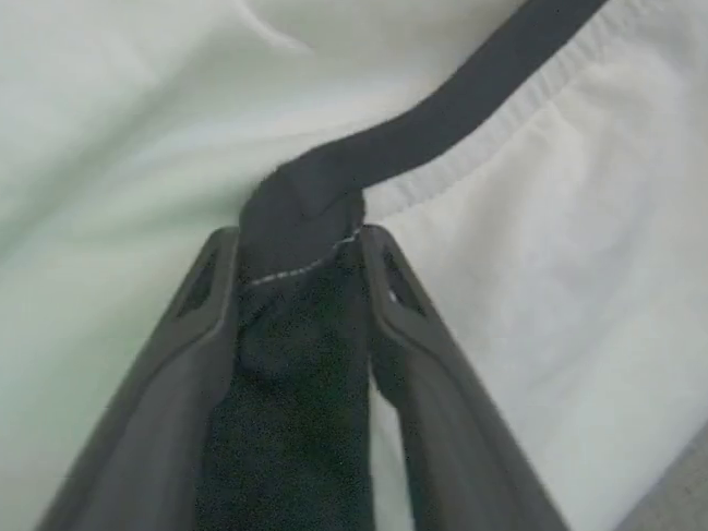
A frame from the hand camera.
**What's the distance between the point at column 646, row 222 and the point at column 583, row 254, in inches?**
The vector from the point at column 646, row 222 to the point at column 583, row 254 has a length of 0.9 in.

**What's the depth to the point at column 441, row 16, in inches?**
The depth of the point at column 441, row 16 is 5.3 in.

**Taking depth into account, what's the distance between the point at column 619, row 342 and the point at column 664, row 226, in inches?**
The distance from the point at column 619, row 342 to the point at column 664, row 226 is 1.3 in.

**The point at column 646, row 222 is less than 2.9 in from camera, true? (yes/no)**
No

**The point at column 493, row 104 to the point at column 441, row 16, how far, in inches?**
Taking depth into account, the point at column 493, row 104 and the point at column 441, row 16 are 1.0 in apart.

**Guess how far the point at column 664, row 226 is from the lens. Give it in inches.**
The photo places the point at column 664, row 226 at a depth of 6.0 in.

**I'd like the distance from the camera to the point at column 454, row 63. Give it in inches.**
The distance from the camera to the point at column 454, row 63 is 5.5 in.

